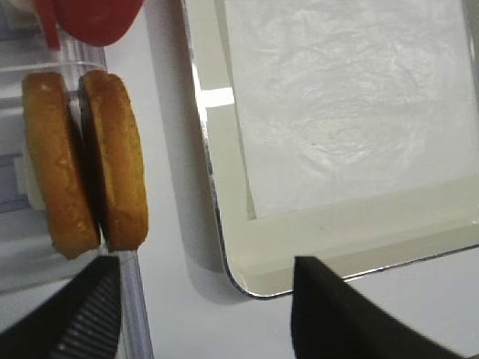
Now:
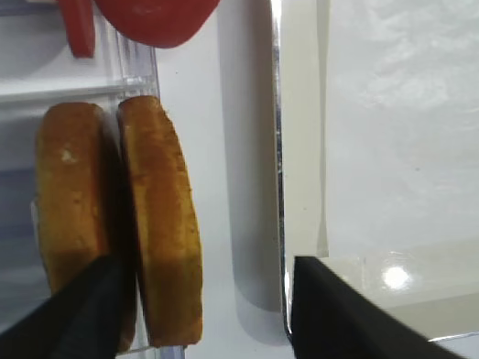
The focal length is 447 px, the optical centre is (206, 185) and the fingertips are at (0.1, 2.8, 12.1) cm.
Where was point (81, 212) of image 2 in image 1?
[55, 115]
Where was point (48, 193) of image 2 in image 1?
[32, 106]
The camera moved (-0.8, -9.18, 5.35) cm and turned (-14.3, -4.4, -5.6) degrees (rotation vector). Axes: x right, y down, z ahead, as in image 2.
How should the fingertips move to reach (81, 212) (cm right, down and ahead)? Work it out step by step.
In image 1: (55, 115)
Lens distortion: small
Without the rotation = (55, 115) rotated by (14.3, 4.4, 5.6) degrees = (96, -17)
Parallax in y = -17 - 212 = -229 px
Pixels from centre = -17 - 185 = -202 px
Depth = (focal length * move down - pixels from centre * move ahead) / parallax = (447 * (-9.18) - (-202) * 5.35) / (-229) = (-4103.46 - (-1080.7)) / (-229) = -3022.76 / (-229) = 13.2 cm
Right of the camera = (x - centre x) * depth / focal length = (81 - 206) * 13.2 / 447 = -3.7 cm
Down from the camera = (y - centre y) * depth / focal length = (212 - 185) * 13.2 / 447 = 0.8 cm
Offset = (right, down, depth) - fingertips = (-3.7, 0.8, 13.2) - (0.1, 2.8, 12.1) = (-3.8, -2.0, 1.1) cm
Between the fingers? no
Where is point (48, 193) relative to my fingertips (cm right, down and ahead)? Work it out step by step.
In image 1: (32, 106)
Lens distortion: small
Without the rotation = (32, 106) rotated by (14.3, 4.4, 5.6) degrees = (72, -30)
Parallax in y = -30 - 193 = -223 px
Pixels from centre = -30 - 185 = -215 px
Depth = (focal length * move down - pixels from centre * move ahead) / parallax = (447 * (-9.18) - (-215) * 5.35) / (-223) = (-4103.46 - (-1150.25)) / (-223) = -2953.21 / (-223) = 13.2 cm
Right of the camera = (x - centre x) * depth / focal length = (48 - 206) * 13.2 / 447 = -4.7 cm
Down from the camera = (y - centre y) * depth / focal length = (193 - 185) * 13.2 / 447 = 0.2 cm
Offset = (right, down, depth) - fingertips = (-4.7, 0.2, 13.2) - (0.1, 2.8, 12.1) = (-4.8, -2.6, 1.1) cm
Between the fingers? no
